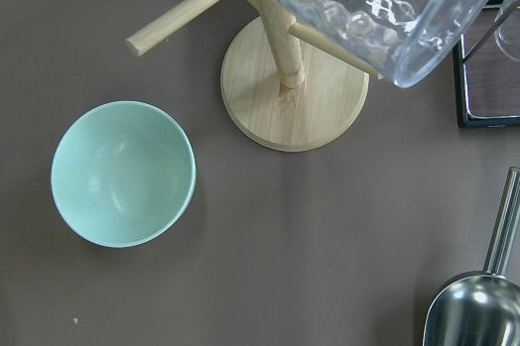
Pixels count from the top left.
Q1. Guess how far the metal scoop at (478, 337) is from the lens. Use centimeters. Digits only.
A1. 40.7

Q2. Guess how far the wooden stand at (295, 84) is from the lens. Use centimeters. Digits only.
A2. 45.2

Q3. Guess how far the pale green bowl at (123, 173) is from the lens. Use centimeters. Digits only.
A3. 46.1

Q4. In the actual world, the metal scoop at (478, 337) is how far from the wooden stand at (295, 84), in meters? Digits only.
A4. 0.288

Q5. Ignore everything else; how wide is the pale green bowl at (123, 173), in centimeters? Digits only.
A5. 13.5

